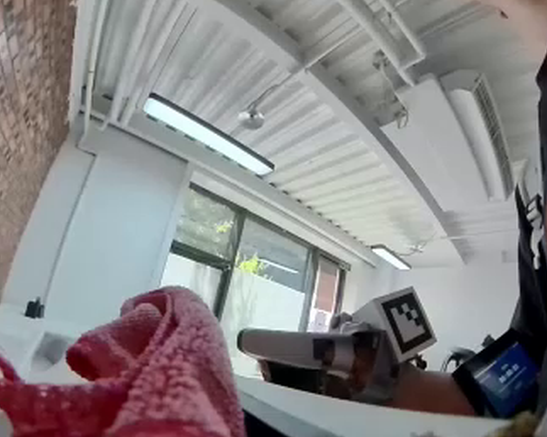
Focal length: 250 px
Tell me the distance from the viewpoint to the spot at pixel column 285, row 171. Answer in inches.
123.0 in
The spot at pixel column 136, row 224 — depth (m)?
2.279 m
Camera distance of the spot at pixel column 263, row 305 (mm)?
3567 mm
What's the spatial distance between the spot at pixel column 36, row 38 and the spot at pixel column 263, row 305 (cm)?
365.3 cm
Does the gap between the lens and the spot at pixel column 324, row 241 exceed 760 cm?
no
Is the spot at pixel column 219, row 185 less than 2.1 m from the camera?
no
